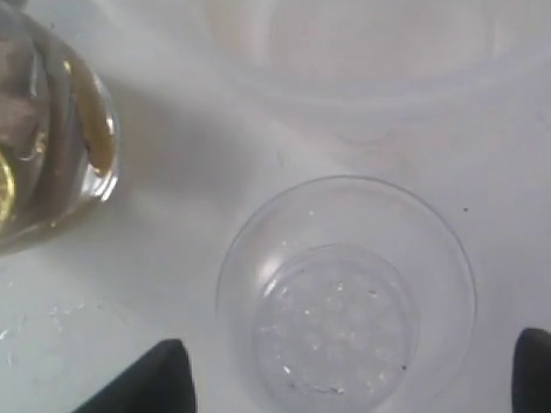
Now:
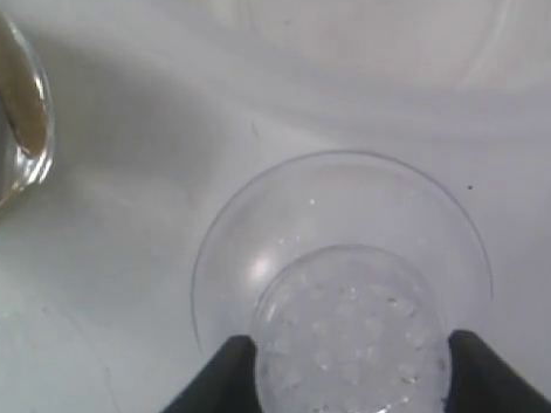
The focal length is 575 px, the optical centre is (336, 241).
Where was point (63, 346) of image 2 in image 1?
[113, 337]
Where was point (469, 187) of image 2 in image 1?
[464, 210]
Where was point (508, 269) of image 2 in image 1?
[496, 283]
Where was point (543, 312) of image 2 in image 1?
[528, 324]
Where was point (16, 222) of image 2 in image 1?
[84, 232]
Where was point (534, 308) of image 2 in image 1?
[520, 319]
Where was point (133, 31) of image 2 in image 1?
[185, 81]
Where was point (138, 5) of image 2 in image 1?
[190, 61]
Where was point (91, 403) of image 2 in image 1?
hidden
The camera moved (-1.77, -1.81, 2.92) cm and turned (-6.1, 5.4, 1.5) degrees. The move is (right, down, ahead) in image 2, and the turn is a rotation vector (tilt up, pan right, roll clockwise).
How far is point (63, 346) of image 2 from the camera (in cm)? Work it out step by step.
In image 1: (113, 337)
Lens distortion: small
Corrected for the turn = (113, 337) rotated by (6.1, -5.4, -1.5) degrees = (53, 284)
Parallax in y = 284 − 346 = -62 px
Pixels from centre = 284 − 241 = 43 px
Depth = (focal length × move down − pixels from centre × move ahead) ÷ parallax = (575 × (-1.81) − 43 × 2.92) ÷ (-62) = (-1040.75 − 125.56) ÷ (-62) = -1166.31 ÷ (-62) = 18.8 cm
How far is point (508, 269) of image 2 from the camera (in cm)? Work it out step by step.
In image 1: (496, 283)
Lens distortion: small
Corrected for the turn = (496, 283) rotated by (6.1, -5.4, -1.5) degrees = (439, 218)
Parallax in x = 439 − 508 = -69 px
Pixels from centre = 439 − 336 = 103 px
Depth = (focal length × move right − pixels from centre × move ahead) ÷ parallax = (575 × (-1.77) − 103 × 2.92) ÷ (-69) = (-1017.75 − 300.76) ÷ (-69) = -1318.51 ÷ (-69) = 19.1 cm
